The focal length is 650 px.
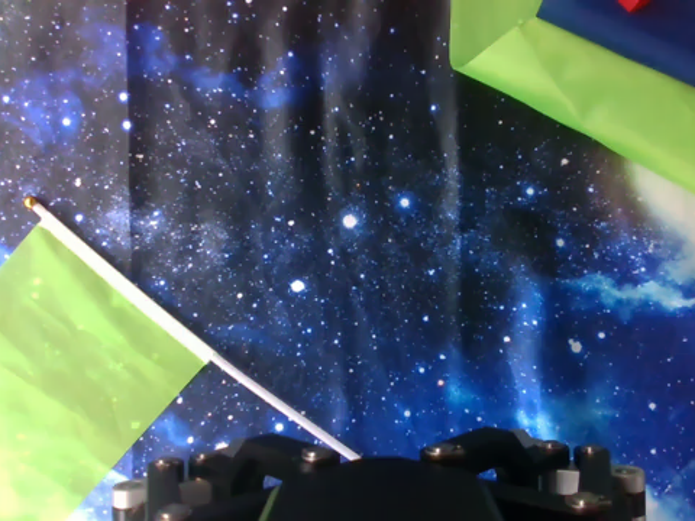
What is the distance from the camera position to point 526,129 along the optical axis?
41.5cm

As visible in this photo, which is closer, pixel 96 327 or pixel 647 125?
pixel 647 125

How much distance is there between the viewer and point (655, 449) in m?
0.412

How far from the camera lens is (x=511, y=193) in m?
0.415

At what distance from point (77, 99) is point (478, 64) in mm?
254

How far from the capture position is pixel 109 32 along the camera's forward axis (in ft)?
1.406

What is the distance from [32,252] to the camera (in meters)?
0.431

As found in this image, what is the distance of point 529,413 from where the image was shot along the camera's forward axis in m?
0.416

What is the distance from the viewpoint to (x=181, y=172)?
427 mm

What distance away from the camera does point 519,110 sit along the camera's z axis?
415 mm

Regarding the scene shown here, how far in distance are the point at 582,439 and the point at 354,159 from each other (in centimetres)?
23.2

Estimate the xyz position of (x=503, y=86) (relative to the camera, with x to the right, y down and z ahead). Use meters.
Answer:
(0.096, -0.107, 0.397)

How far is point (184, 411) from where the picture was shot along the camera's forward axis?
0.428 metres

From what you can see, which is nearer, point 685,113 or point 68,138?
point 685,113

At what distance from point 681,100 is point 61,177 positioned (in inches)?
15.38

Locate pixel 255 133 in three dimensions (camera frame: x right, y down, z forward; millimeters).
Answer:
(-59, -81, 424)

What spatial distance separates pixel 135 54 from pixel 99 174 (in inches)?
3.15

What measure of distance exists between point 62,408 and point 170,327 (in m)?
0.084

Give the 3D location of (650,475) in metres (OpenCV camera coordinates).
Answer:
(0.195, 0.138, 0.412)

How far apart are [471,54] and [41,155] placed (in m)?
0.280
